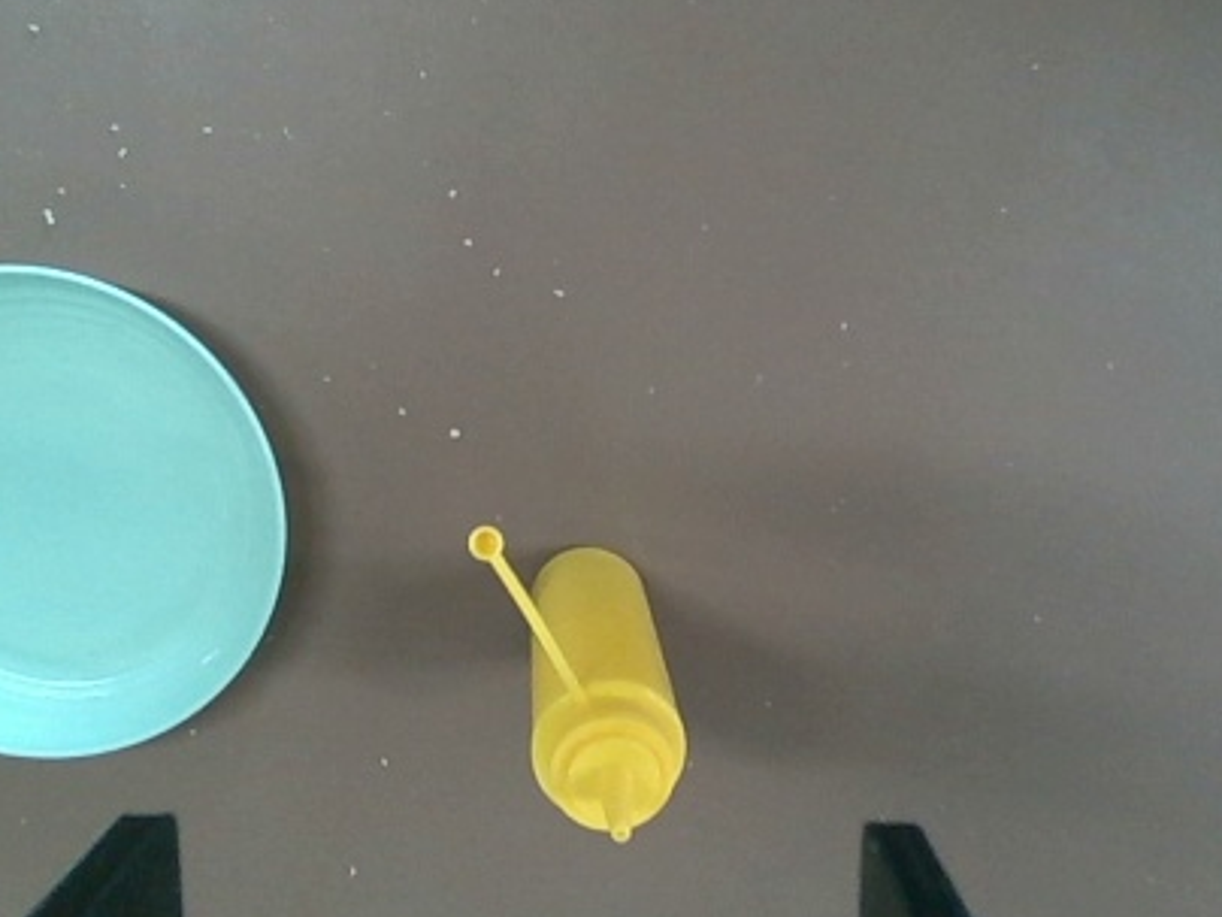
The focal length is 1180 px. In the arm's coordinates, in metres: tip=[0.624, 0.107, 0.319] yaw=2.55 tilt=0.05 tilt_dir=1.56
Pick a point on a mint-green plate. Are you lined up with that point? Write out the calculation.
Mint-green plate: pixel (28, 506)
Spot straight below the gripper: (552, 444)
Offset right in the image ≈ -0.212 m
Offset up in the image ≈ -0.021 m
Image right, in the arm's axes = (cos(yaw), sin(yaw)) = (cos(2.55), sin(2.55)) = (-0.830, 0.558)
Image up, in the arm's axes = (-sin(yaw), cos(yaw)) = (-0.558, -0.830)
Move = offset right × image right + offset up × image up = -0.212 × (-0.830, 0.558) + (-0.021) × (-0.558, -0.830) = (0.188, -0.101) m
Target = tip + move = (0.624, 0.107) + (0.188, -0.101) = (0.812, 0.006) m
Distance to move = √(0.188² + (-0.101)²) = 0.213 m
Lined up (within 0.02 m)? 0.213 ≥ 0.02, so no
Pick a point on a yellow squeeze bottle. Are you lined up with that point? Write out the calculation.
Yellow squeeze bottle: pixel (612, 742)
Spot straight below the gripper: (552, 444)
Offset right in the image ≈ 0.017 m
Offset up in the image ≈ -0.063 m
Image right, in the arm's axes = (cos(yaw), sin(yaw)) = (cos(2.55), sin(2.55)) = (-0.830, 0.558)
Image up, in the arm's axes = (-sin(yaw), cos(yaw)) = (-0.558, -0.830)
Move = offset right × image right + offset up × image up = 0.017 × (-0.830, 0.558) + (-0.063) × (-0.558, -0.830) = (0.021, 0.062) m
Target = tip + move = (0.624, 0.107) + (0.021, 0.062) = (0.645, 0.169) m
Distance to move = √(0.021² + 0.062²) = 0.065 m
Lined up (within 0.02 m)? 0.065 ≥ 0.02, so no
